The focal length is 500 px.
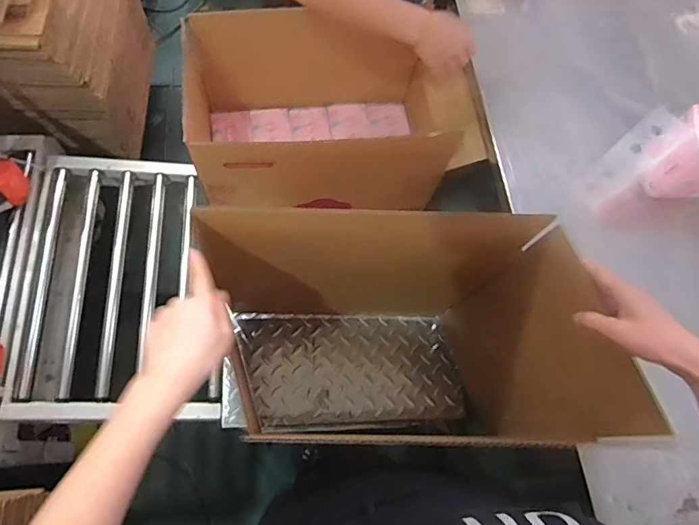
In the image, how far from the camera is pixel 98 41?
1.124m

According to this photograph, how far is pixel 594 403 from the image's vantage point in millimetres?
640

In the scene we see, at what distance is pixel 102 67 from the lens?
1.140 meters

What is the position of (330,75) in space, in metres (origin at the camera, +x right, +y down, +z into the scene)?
(-0.041, -0.384, 1.020)

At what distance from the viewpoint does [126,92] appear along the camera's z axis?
1.365 m

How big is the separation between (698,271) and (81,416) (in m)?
1.117

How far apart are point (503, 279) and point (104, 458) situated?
0.578m

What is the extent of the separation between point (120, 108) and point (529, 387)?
1222 mm

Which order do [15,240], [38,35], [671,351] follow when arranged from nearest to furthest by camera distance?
[671,351]
[38,35]
[15,240]

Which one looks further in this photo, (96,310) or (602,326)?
(96,310)

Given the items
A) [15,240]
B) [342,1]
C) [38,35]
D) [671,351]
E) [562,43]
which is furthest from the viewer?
[562,43]

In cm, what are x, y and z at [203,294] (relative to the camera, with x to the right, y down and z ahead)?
(-14.8, 3.2, 49.0)

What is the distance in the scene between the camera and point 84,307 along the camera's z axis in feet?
3.268

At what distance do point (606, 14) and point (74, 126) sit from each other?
1.302 m

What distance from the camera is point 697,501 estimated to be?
0.698 m

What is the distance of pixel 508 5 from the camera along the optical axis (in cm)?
98.8

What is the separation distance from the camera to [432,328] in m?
1.090

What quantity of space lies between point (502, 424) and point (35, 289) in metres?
0.965

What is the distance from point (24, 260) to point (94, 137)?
43.2cm

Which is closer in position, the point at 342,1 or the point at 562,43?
the point at 342,1

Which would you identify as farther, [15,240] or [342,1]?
[15,240]

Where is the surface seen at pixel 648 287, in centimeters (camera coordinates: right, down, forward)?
(52.4, 4.4, 93.0)

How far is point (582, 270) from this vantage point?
23.01 inches
